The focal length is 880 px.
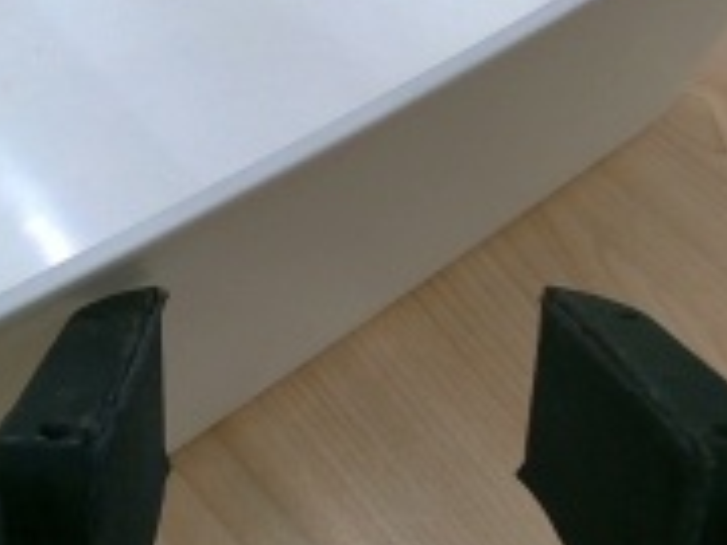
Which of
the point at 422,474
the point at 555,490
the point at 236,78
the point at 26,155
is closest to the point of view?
the point at 555,490

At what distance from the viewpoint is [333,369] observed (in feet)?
0.626

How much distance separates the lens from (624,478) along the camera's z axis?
82 mm

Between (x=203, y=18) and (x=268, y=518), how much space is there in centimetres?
14.4

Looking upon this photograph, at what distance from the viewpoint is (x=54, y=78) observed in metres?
0.227

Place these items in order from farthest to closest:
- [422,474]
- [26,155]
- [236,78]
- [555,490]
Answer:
[236,78] → [26,155] → [422,474] → [555,490]

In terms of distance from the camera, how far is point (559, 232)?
219 mm

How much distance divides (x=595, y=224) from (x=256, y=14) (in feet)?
0.360

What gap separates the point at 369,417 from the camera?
0.609ft

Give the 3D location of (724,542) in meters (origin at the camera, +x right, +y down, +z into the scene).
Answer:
(0.028, 0.021, 0.072)

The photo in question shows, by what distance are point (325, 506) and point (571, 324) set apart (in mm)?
95

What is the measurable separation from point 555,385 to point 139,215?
0.445 feet

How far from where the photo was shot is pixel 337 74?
240 mm

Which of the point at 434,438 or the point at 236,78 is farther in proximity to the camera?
the point at 236,78

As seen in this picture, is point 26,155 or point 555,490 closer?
point 555,490

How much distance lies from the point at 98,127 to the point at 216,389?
0.091 m

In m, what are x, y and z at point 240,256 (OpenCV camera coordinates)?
(-0.016, -0.002, 0.110)

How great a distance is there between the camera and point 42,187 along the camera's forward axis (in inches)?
8.17

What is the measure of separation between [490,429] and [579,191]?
72 mm

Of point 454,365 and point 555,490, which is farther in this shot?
point 454,365

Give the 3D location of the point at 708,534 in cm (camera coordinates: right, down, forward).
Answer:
(2.7, 2.1, 7.1)

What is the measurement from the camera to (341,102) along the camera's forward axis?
234 mm

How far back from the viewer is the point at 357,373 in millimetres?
191
